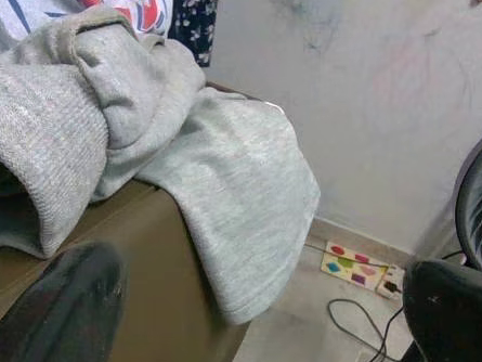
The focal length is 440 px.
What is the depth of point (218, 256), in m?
0.273
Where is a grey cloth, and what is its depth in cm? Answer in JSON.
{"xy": [7, 141], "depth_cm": 14.0}
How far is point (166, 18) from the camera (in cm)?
37.3
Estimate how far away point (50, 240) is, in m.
0.167
